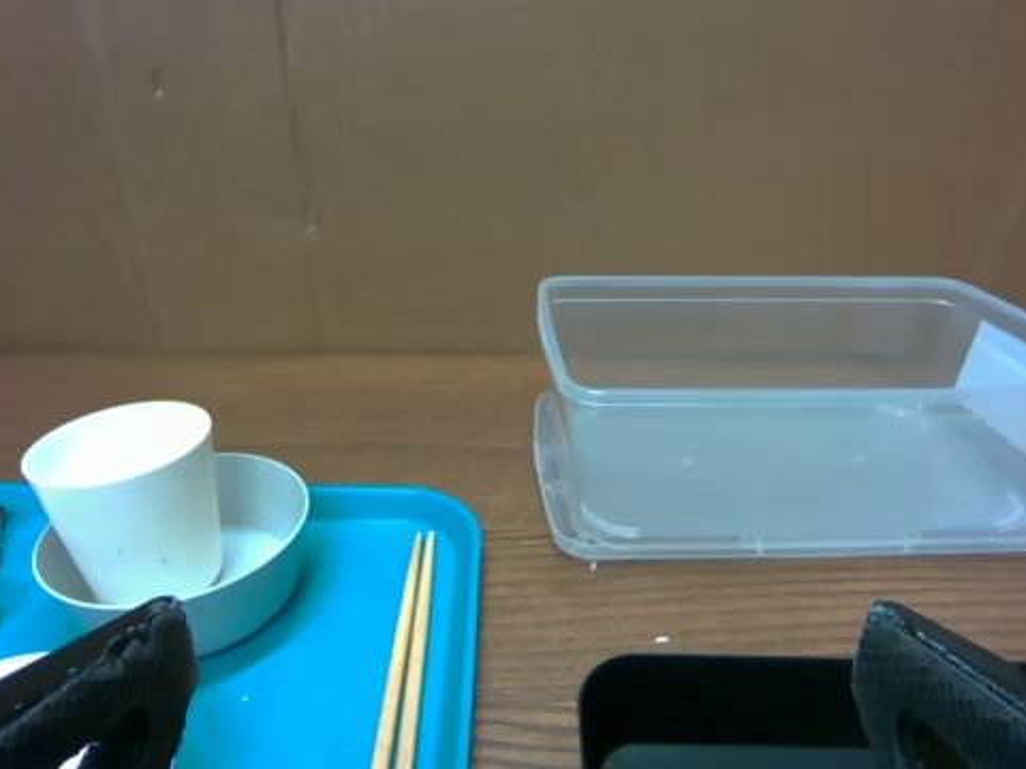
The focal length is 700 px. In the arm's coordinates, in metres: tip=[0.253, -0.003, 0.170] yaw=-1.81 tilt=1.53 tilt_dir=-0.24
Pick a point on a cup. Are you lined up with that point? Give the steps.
Cup: at (125, 503)
Where the gripper would land if lowered straight down: below the picture
Offset right in the picture: about -0.166 m
Offset up in the picture: about 0.166 m
Picture right, in the arm's axes = (cos(yaw), sin(yaw)) = (cos(-1.81), sin(-1.81)) = (-0.237, -0.972)
Picture up, in the arm's axes = (-sin(yaw), cos(yaw)) = (0.972, -0.237)
Move = offset right * picture right + offset up * picture up = -0.166 * (-0.237, -0.972) + 0.166 * (0.972, -0.237) = (0.201, 0.122) m
New position = tip + move = (0.253, -0.003) + (0.201, 0.122) = (0.454, 0.119) m
Length of the move = sqrt(0.201^2 + 0.122^2) = 0.235 m
Lined up (within 0.02 m)? 0.235 >= 0.02, so no
